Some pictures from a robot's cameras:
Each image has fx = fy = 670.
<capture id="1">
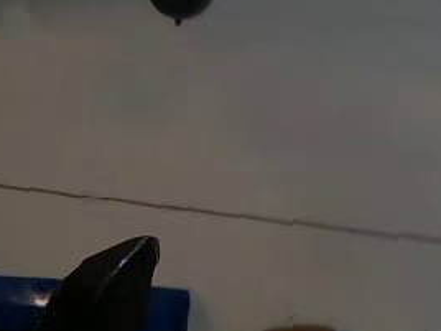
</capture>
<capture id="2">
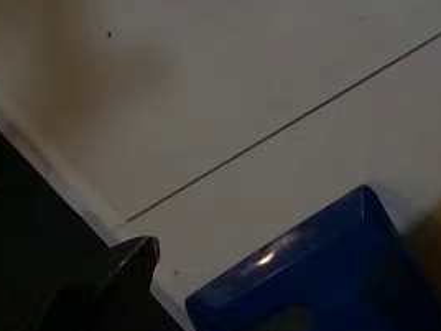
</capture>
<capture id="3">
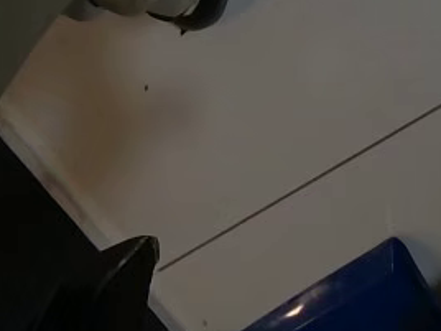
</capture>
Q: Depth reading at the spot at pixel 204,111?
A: 0.681 m
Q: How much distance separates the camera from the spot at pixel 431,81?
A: 0.637 m
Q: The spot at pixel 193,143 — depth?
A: 0.697 m
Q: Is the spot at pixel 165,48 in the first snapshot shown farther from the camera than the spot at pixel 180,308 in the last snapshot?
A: nope
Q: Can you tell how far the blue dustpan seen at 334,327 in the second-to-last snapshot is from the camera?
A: 0.790 m
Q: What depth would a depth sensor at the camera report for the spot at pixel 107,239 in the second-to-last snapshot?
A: 0.787 m
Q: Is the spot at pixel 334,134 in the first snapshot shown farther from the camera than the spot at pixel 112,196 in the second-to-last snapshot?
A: nope
